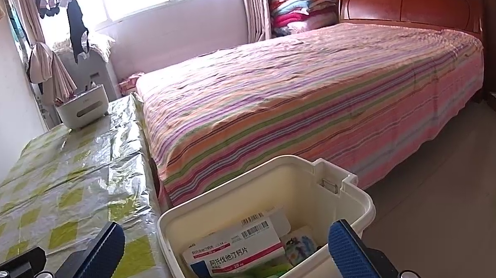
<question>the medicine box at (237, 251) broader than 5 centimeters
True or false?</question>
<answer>True</answer>
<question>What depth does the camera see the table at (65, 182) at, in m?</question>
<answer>0.502 meters</answer>
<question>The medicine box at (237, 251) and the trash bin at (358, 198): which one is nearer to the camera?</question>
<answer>The trash bin</answer>
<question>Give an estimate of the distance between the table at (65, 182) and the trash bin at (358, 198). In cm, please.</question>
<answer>56.9 centimeters</answer>
